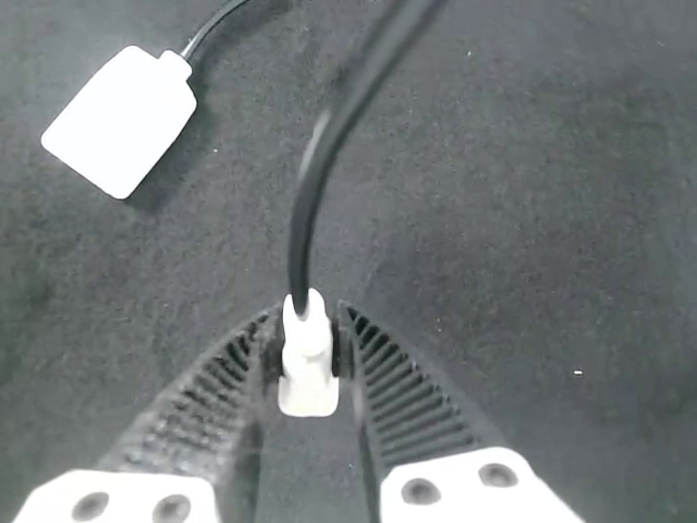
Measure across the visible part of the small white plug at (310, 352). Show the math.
True size ≈ 1.2 cm
Opposite edges: (282, 352), (331, 352)
Size in the image = 331 - 282 = 49 px
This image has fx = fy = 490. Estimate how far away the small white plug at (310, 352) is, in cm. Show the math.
Distance from the camera = focal length × true size / size in the image = 490 × 1.2 / 49 = 12.0 cm
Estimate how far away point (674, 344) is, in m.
0.178
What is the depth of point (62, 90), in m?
0.193
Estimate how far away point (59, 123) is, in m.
0.172
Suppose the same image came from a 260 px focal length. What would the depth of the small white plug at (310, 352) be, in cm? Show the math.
Distance from the camera = focal length × true size / size in the image = 260 × 1.2 / 49 = 6.4 cm
